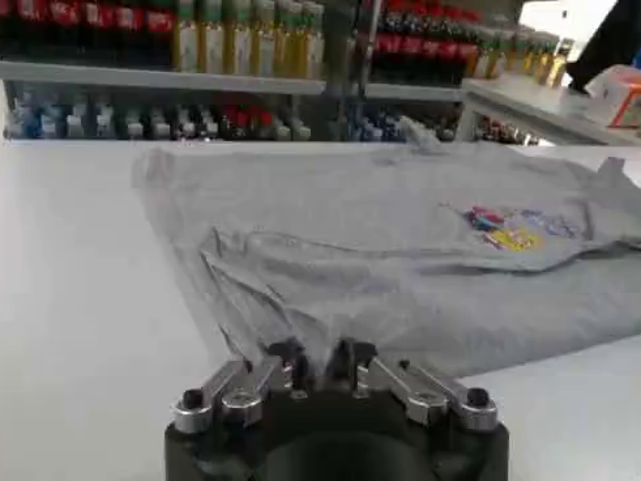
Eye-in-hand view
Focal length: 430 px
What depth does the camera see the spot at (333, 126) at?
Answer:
Roughly 131.4 cm
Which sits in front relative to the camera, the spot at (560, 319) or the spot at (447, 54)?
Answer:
The spot at (560, 319)
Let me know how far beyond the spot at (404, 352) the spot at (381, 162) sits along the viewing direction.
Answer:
Roughly 29.1 cm
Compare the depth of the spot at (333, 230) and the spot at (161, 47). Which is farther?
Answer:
The spot at (161, 47)
